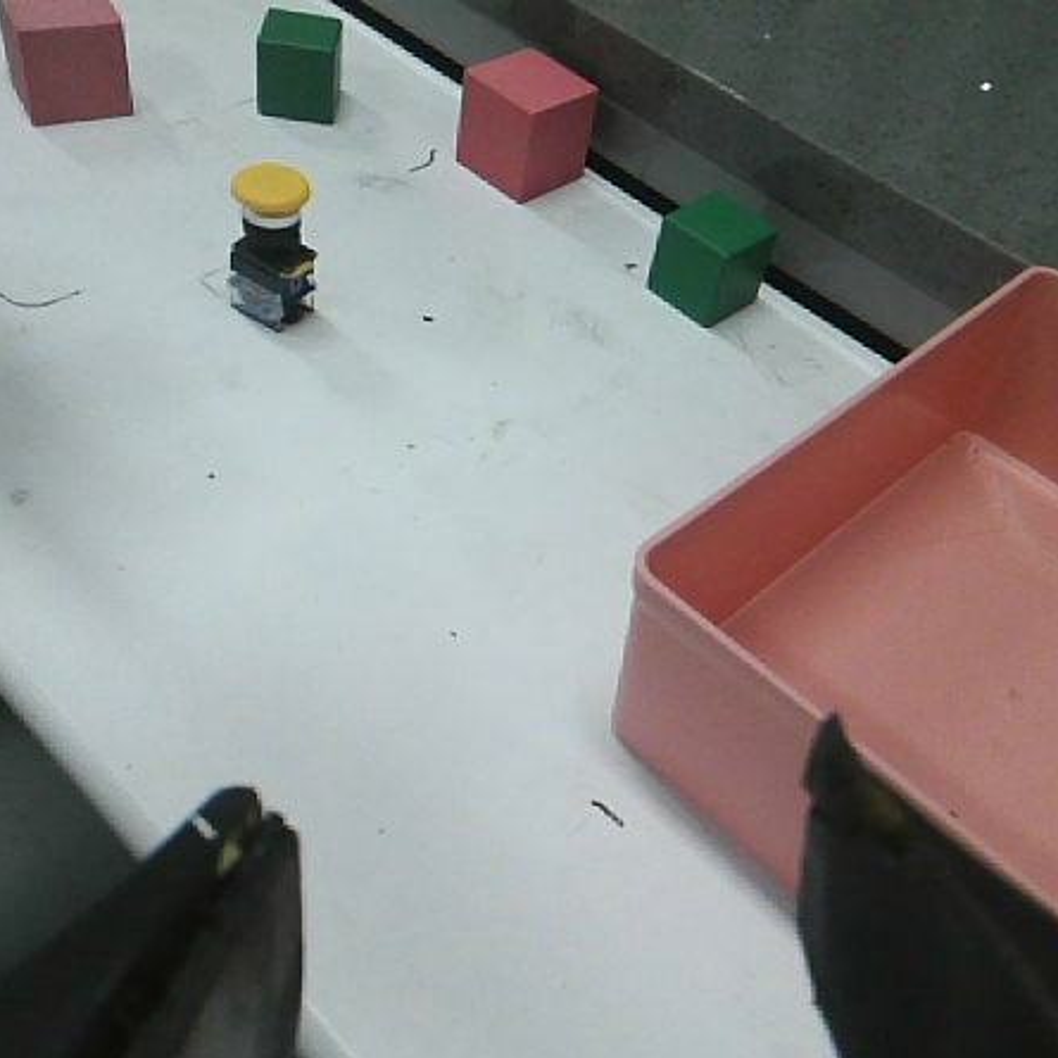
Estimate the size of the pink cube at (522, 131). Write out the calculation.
Physical size ~ 9.0 cm
Edges: (512, 194), (536, 51)
Apparent size = sqrt((536 - 512)**2 + (194 - 51)**2) = 145 px
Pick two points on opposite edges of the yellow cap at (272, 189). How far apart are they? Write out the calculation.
Physical size ~ 3.7 cm
Edges: (231, 183), (309, 196)
Apparent size = sqrt((309 - 231)**2 + (196 - 183)**2) = 79 px
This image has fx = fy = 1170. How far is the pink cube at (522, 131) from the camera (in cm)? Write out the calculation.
Distance = focal length * physical size / apparent size = 1170 * 9.0 / 145 = 72.6 cm
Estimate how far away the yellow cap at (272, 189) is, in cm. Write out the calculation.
Distance = focal length * physical size / apparent size = 1170 * 3.7 / 79 = 54.8 cm
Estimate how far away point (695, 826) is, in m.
0.454
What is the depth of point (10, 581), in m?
0.484
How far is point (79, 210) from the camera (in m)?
0.659
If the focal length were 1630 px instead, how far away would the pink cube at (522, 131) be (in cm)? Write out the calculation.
Distance = focal length * physical size / apparent size = 1630 * 9.0 / 145 = 101.2 cm
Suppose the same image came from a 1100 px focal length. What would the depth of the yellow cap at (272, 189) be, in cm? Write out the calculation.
Distance = focal length * physical size / apparent size = 1100 * 3.7 / 79 = 51.5 cm
